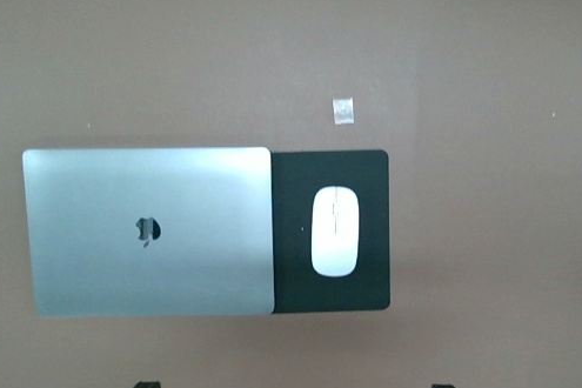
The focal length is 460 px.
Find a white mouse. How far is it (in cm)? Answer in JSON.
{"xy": [336, 202], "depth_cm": 57.5}
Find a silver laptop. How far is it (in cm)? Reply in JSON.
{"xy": [142, 232], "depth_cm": 56.3}
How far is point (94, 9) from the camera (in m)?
0.544
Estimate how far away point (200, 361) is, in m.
0.598
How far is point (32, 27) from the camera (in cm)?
54.4
